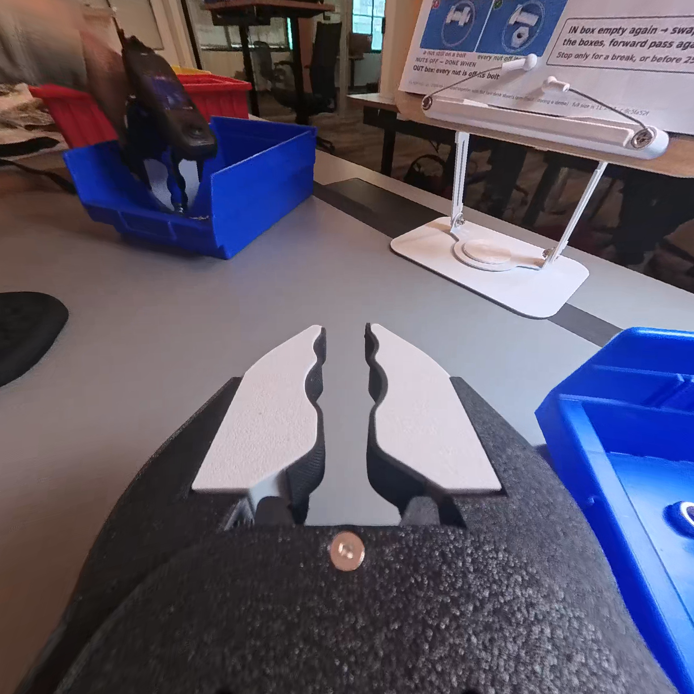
Input: Nearer to camera: pixel (670, 567), or pixel (64, 106)?
Output: Pixel (670, 567)
Input: Compute the depth of pixel (153, 175) in camera coordinates. (in inches)
Output: 15.2 inches
Input: In terms of depth, which comes first from the camera: pixel (346, 281) or pixel (689, 493)?
Output: Pixel (689, 493)
Input: Depth estimate for pixel (102, 149), please. (in inches)
Output: 15.1 inches
Input: How much distance separates the camera from pixel (526, 285)? (in inches)
Output: 13.8 inches
Input: What's the as-the-crow-flies distance from pixel (526, 285) to pixel (102, 149)? (in inches)
Output: 22.4 inches
